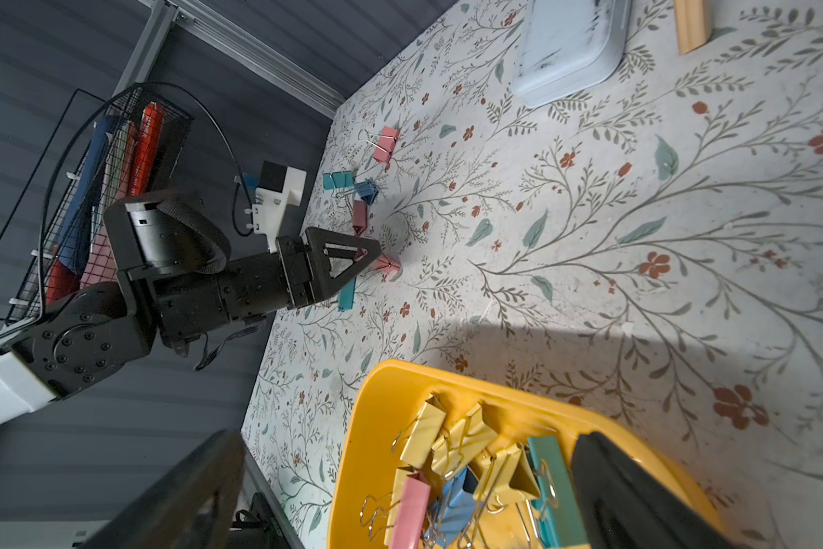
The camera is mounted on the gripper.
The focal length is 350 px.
Query: Could you work out how far sideways the hand must move to line up with the teal binder clip at x=559, y=519 in cm?
Result: 8.2cm to the right
Query: Could you work out how far sideways the hand must move to line up with the yellow clip at x=431, y=417 in cm?
Result: 1.6cm to the right
Query: find the forward offset of the yellow clip at x=431, y=417 from the fingertips along the gripper's axis
Report lengths in cm.
Result: 13.9cm
Query: Along the gripper's forward direction, how far do the fingertips have left to the teal binder clip at x=559, y=519 in cm?
Result: 4.9cm
